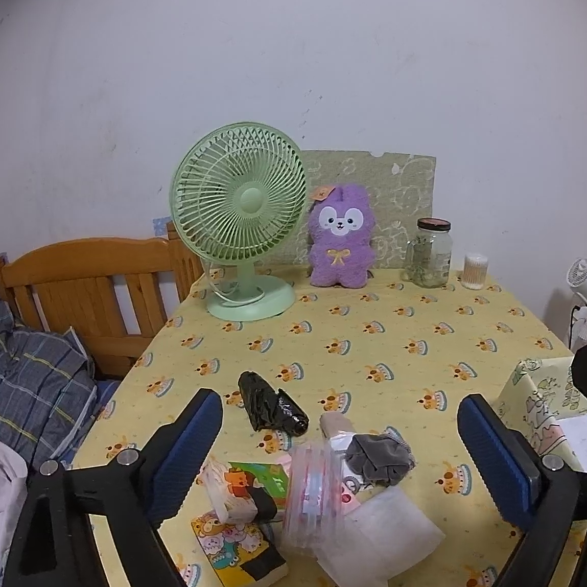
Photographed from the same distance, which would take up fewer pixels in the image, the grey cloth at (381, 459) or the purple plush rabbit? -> the grey cloth
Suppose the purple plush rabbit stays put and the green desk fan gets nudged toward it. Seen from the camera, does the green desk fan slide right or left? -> right
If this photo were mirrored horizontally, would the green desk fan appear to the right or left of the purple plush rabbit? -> right
